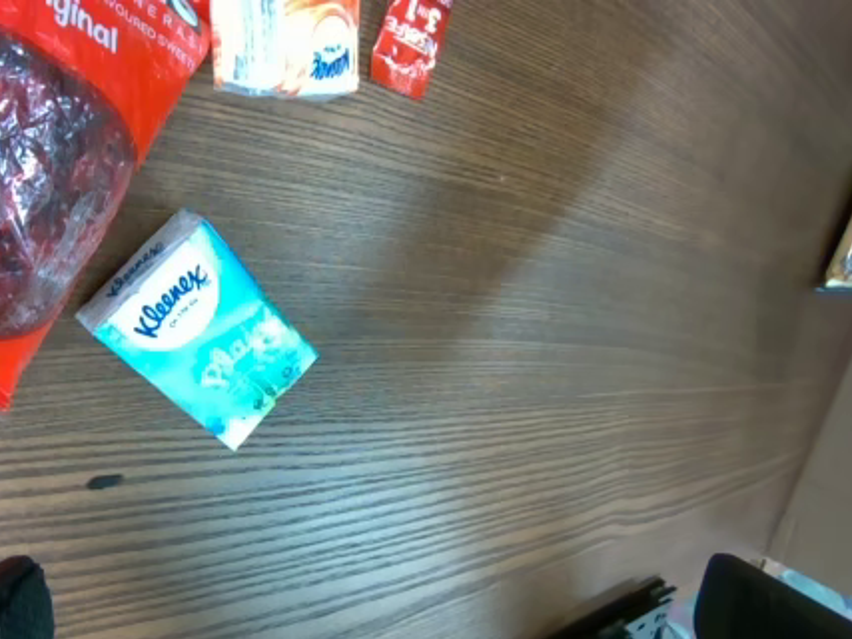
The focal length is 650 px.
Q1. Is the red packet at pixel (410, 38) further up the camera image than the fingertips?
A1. yes

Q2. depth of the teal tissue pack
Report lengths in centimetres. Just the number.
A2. 21.1

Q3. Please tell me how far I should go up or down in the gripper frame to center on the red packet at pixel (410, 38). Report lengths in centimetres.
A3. up by 7.5

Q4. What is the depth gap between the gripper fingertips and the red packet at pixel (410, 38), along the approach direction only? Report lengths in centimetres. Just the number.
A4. 21.9

